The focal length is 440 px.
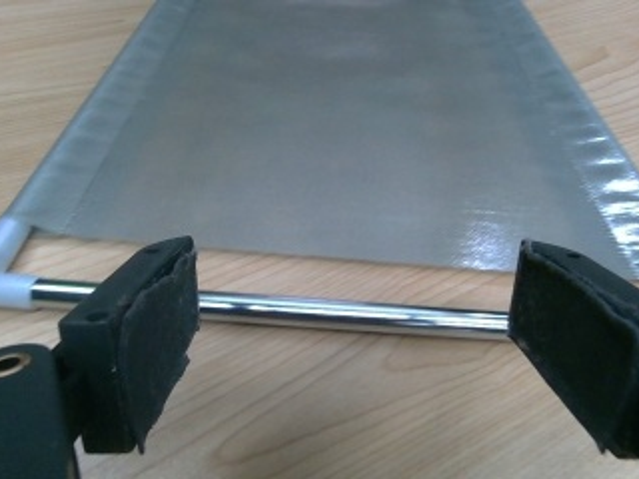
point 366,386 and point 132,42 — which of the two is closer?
point 366,386

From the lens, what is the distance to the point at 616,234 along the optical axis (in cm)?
19.0

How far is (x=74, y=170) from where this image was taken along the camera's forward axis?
0.190 meters

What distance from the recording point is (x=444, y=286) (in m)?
0.165

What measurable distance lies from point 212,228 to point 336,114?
0.100 meters

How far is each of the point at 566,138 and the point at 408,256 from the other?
0.430 feet

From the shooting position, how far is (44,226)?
16.9cm

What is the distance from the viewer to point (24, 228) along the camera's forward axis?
0.534 feet

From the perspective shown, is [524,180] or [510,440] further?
[524,180]

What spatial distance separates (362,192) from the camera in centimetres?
19.5

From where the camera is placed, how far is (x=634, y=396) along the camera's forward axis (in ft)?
0.213

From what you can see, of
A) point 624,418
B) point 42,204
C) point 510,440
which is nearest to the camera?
point 624,418

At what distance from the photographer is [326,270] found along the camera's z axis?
6.54 inches

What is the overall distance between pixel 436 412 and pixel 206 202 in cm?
12.0

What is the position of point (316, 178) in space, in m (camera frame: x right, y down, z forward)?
(-0.001, -0.028, 0.199)

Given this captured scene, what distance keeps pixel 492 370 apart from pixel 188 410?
0.098m

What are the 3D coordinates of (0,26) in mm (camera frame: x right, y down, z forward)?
(-200, -134, 268)

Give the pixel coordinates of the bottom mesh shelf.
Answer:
(340,120)
